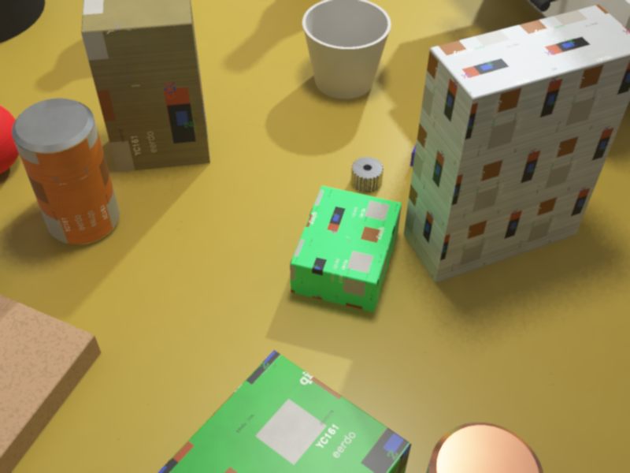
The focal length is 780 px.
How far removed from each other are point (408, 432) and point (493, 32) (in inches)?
12.01

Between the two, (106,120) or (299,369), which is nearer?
(299,369)

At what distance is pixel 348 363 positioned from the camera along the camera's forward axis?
63.2 centimetres

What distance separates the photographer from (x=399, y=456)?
51.2 cm

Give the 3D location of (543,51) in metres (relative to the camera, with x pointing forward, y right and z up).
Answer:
(0.561, 0.164, 0.133)

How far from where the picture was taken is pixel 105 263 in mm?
697

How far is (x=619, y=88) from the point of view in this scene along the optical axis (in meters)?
0.585

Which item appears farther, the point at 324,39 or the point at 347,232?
the point at 324,39

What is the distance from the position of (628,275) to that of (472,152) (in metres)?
0.225

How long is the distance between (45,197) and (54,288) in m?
0.080

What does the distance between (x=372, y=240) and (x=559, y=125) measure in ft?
0.581

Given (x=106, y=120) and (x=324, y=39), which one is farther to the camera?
(x=324, y=39)

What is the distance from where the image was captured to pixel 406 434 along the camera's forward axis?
0.592 meters

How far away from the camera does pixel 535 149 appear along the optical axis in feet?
1.963

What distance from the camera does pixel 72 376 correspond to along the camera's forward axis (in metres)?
0.606

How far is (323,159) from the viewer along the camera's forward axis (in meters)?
0.785

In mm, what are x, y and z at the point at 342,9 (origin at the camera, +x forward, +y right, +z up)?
(845, 29, 246)
